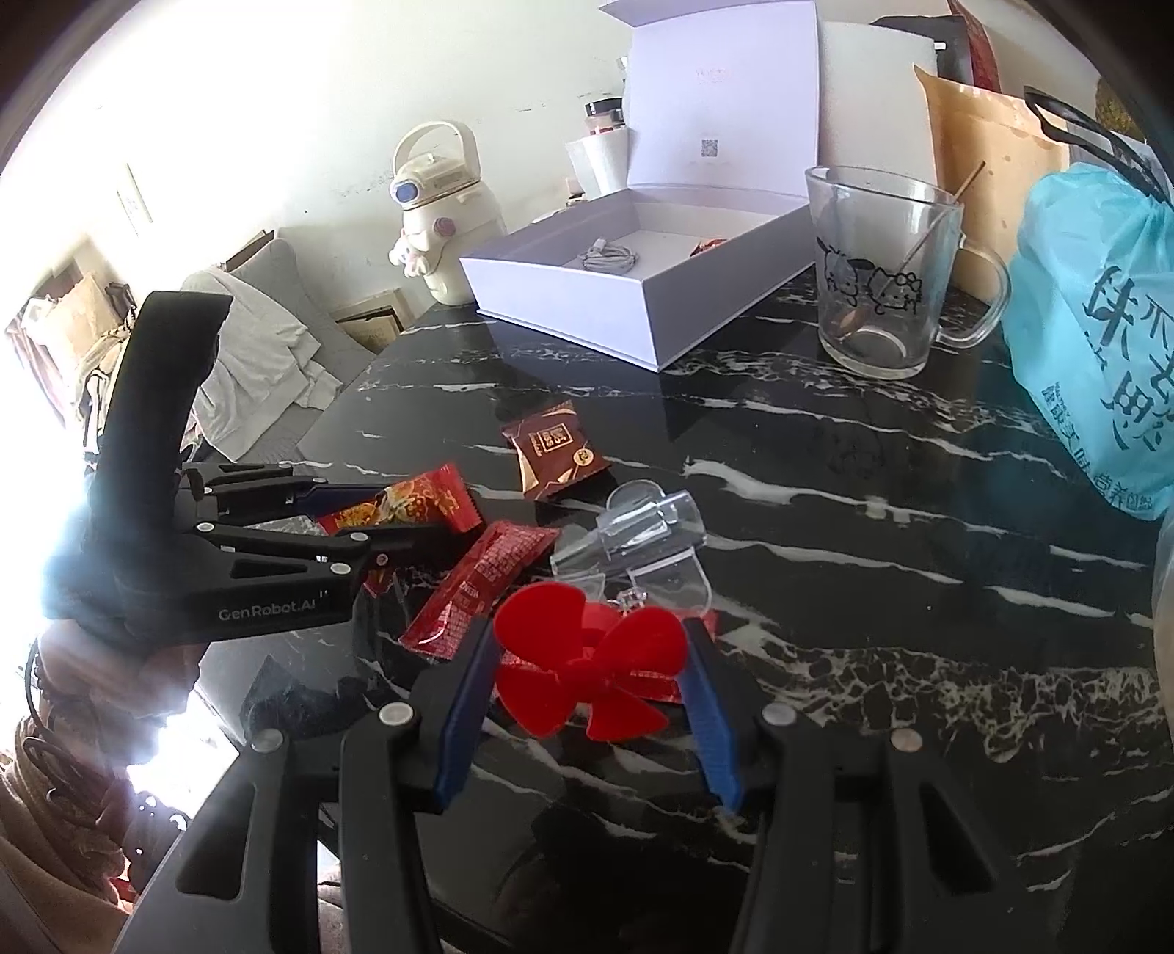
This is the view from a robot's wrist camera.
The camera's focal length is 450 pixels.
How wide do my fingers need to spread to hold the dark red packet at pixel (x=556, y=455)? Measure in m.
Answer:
0.035 meters
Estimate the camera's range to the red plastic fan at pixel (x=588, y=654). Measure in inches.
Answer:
4.2 inches
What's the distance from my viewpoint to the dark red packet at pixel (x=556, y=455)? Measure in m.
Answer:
0.215 meters
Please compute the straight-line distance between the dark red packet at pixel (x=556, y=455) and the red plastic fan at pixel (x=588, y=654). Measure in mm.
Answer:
125 millimeters
